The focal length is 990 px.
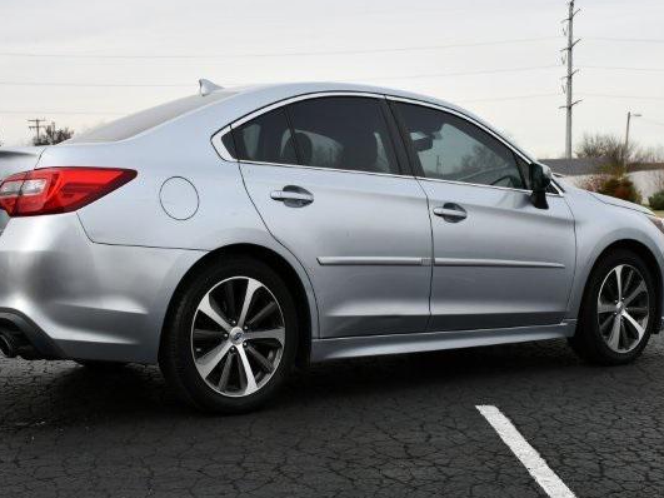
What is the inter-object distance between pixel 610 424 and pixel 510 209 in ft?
5.07

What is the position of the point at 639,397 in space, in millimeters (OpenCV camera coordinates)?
(1689, 813, 5407)

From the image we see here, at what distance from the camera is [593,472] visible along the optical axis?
13.1 ft

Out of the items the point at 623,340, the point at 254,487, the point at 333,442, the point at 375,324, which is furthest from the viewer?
the point at 623,340

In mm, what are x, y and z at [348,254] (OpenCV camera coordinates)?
(83, 29, 5066)

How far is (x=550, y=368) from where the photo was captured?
6.30 metres

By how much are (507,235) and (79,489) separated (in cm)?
298

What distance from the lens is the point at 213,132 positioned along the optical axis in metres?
4.89

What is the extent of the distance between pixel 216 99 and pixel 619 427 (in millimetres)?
2604

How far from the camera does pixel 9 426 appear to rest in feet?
15.7

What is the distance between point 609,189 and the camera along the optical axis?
38575mm

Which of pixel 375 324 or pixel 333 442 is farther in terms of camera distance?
pixel 375 324

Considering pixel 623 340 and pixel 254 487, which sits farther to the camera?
pixel 623 340

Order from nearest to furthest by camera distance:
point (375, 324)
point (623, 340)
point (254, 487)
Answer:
point (254, 487)
point (375, 324)
point (623, 340)

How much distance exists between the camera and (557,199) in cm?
610

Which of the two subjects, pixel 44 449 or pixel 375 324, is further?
pixel 375 324

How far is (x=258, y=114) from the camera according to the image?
5081mm

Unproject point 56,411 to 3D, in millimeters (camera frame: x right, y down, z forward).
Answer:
(-1422, 837, 5100)

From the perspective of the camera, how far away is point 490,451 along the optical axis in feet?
14.0

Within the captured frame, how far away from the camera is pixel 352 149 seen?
5346 mm

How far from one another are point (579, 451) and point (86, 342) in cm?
224

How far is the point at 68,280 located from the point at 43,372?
6.51 feet

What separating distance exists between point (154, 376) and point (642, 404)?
2.84m
